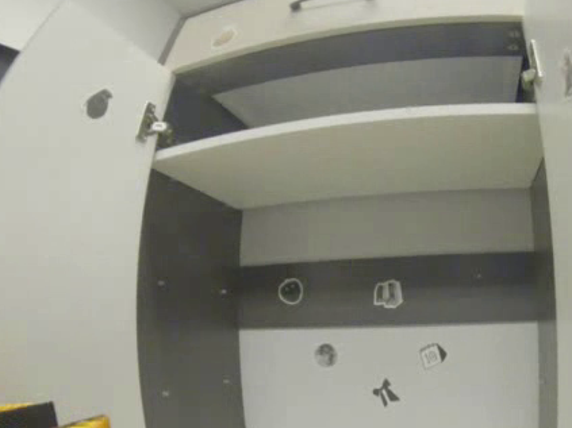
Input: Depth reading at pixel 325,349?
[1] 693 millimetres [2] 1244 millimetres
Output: 1
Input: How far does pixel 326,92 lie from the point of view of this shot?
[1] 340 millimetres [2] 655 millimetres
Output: 2
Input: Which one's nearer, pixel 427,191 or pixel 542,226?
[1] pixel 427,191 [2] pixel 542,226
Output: 2
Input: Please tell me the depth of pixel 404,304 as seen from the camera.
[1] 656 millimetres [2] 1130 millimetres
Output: 1
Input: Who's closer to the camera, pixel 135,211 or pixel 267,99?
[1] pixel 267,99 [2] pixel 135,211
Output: 2
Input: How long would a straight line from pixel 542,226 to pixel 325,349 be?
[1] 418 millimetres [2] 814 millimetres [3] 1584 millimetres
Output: 1
